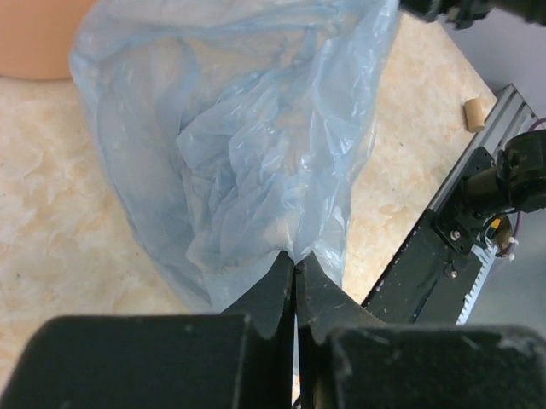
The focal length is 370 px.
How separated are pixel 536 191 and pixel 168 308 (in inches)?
16.57

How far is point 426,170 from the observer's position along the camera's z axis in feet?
1.687

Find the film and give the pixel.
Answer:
[245,145]

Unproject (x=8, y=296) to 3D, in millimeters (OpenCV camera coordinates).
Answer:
(-195, 68, 282)

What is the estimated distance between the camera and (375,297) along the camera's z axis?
0.415m

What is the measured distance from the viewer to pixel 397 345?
32 mm

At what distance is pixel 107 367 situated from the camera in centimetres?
3.3

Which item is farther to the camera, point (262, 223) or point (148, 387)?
point (262, 223)

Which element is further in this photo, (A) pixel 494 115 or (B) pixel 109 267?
(A) pixel 494 115

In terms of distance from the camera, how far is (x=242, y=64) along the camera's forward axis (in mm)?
201

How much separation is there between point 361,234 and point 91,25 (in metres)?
0.329

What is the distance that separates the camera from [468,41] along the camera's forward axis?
26.75 inches

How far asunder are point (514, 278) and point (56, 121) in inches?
23.84

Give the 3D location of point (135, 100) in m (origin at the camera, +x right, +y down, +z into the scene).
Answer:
(-0.084, -0.064, 0.232)

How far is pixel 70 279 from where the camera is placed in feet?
0.989

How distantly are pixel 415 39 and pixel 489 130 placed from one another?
0.200 metres

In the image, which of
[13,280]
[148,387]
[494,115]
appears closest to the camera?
[148,387]

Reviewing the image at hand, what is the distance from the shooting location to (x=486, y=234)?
1.701 feet
